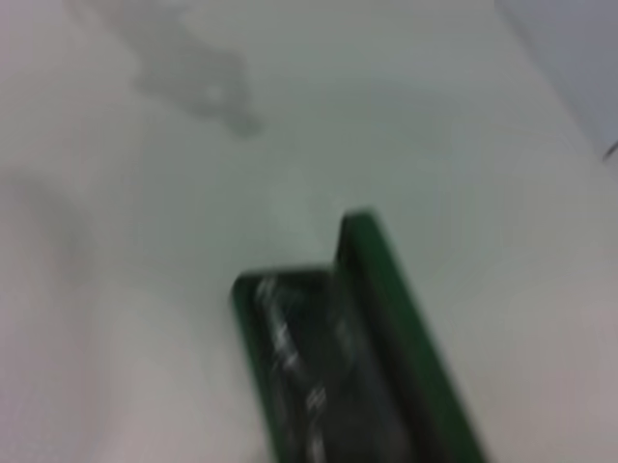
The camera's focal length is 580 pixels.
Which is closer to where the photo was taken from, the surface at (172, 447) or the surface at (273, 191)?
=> the surface at (172, 447)
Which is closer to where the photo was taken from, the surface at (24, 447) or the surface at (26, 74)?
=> the surface at (24, 447)
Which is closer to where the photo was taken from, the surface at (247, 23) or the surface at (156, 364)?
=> the surface at (156, 364)
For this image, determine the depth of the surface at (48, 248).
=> 12.5 inches
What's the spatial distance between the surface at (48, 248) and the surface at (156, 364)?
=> 3.4 inches
